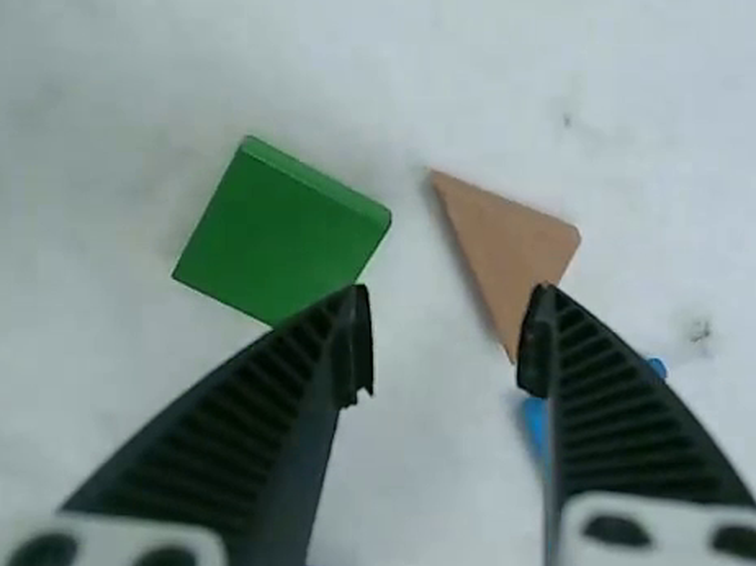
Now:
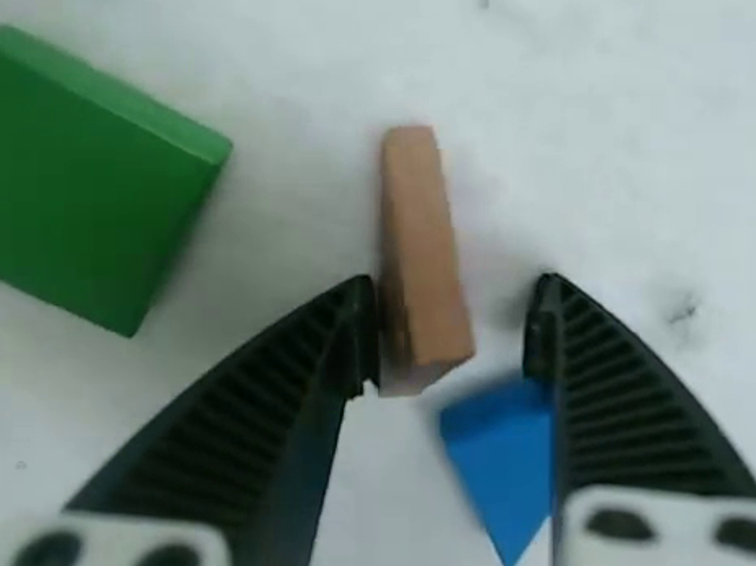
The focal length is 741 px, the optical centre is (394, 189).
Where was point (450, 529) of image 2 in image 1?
[519, 476]
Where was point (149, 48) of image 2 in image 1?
[316, 136]
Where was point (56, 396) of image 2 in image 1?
hidden
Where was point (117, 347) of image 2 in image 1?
hidden
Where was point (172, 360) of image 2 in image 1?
hidden
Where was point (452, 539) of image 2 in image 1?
[521, 484]
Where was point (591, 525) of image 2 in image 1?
on the gripper
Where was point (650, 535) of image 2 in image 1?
on the gripper
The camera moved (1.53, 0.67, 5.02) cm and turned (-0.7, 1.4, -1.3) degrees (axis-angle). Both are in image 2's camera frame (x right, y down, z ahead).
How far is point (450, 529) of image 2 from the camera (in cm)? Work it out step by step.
In image 1: (519, 476)
Lens distortion: small
With the camera's turn undone = (519, 476) rotated by (0.7, -1.4, 1.3) degrees = (494, 467)
Parallax in y = 467 − 529 = -62 px
Pixels from centre = 467 − 189 = 278 px
Depth = (focal length × move down − pixels from centre × move ahead) / parallax = (741 × 0.67 − 278 × 5.02) / (-62) = (496.47 − 1395.56) / (-62) = -899.09 / (-62) = 14.5 cm
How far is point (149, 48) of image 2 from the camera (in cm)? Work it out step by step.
In image 1: (316, 136)
Lens distortion: small
With the camera's turn undone = (316, 136) rotated by (0.7, -1.4, 1.3) degrees = (299, 125)
Parallax in x = 299 − 149 = 150 px
Pixels from centre = 299 − 394 = -95 px
Depth = (focal length × move right − pixels from centre × move ahead) / parallax = (741 × 1.53 − (-95) × 5.02) / 150 = (1133.73 − (-476.9)) / 150 = 1610.63 / 150 = 10.7 cm
